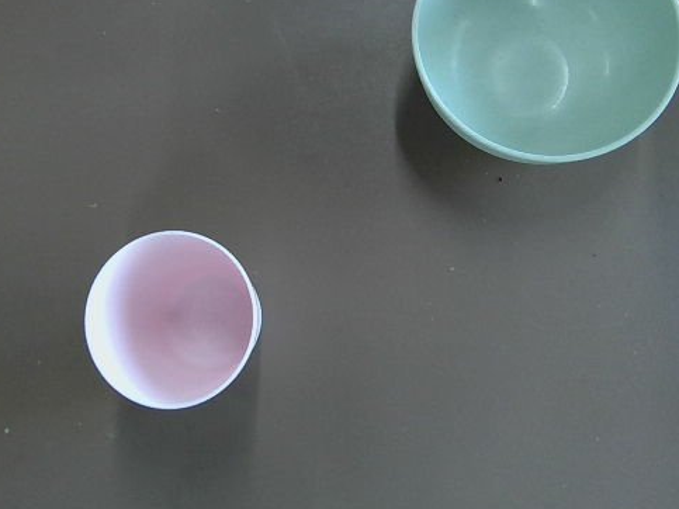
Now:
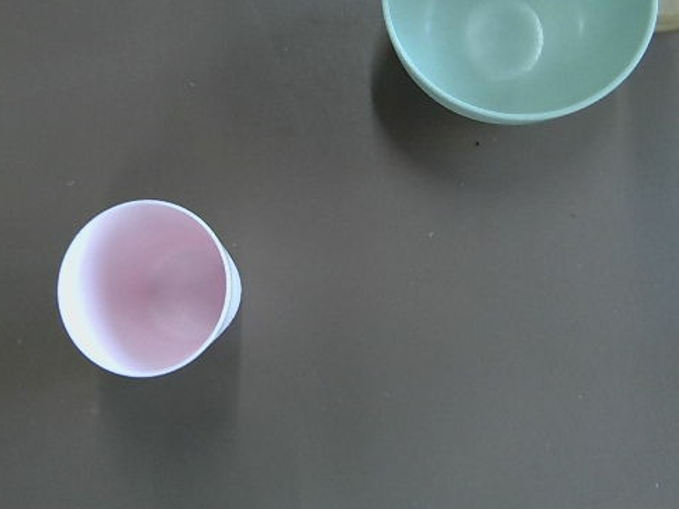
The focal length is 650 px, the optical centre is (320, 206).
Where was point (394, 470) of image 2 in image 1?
[409, 504]
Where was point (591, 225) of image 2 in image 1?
[611, 265]
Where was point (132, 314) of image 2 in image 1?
[153, 340]
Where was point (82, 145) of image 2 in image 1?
[106, 168]
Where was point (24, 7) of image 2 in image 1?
[52, 28]
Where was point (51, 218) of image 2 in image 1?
[73, 240]
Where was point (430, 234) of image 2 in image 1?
[451, 268]
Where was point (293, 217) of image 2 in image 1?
[314, 246]
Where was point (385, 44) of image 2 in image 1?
[411, 76]
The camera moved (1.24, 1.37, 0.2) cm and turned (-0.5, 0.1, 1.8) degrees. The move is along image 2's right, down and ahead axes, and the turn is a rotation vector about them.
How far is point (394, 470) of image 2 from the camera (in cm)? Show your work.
In image 1: (409, 504)
Lens distortion: small
Corrected for the turn = (409, 504) rotated by (0.5, -0.1, -1.8) degrees = (417, 494)
Parallax in y = 494 - 470 = 24 px
Pixels from centre = 494 - 206 = 288 px
Depth = (focal length · move down - pixels from centre · move ahead) / parallax = (650 · 1.37 - 288 · 0.2) / 24 = (890.5 - 57.6) / 24 = 832.9 / 24 = 34.7 cm
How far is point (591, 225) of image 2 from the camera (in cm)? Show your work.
In image 1: (611, 265)
Lens distortion: small
Corrected for the turn = (611, 265) rotated by (0.5, -0.1, -1.8) degrees = (611, 250)
Parallax in y = 250 - 225 = 25 px
Pixels from centre = 250 - 206 = 44 px
Depth = (focal length · move down - pixels from centre · move ahead) / parallax = (650 · 1.37 - 44 · 0.2) / 25 = (890.5 - 8.8) / 25 = 881.7 / 25 = 35.3 cm
